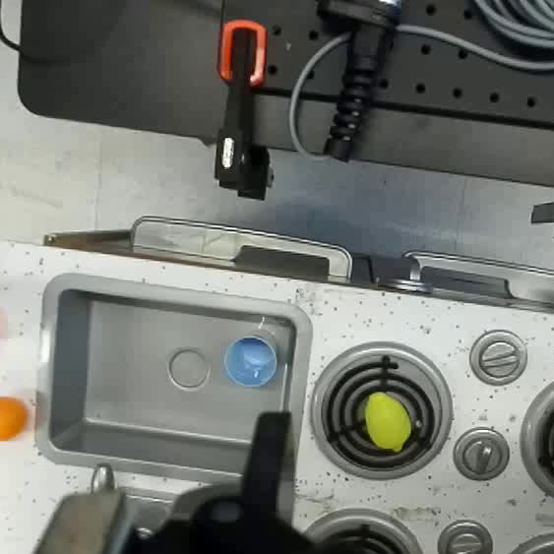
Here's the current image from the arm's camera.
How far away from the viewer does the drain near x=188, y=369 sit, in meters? 0.74 m
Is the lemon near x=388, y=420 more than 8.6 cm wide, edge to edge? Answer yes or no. no
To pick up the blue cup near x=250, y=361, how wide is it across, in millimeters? 48 mm
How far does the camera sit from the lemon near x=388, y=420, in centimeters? 64 cm
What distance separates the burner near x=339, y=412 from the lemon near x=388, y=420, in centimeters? 5 cm
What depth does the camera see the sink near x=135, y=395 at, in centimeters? 74 cm
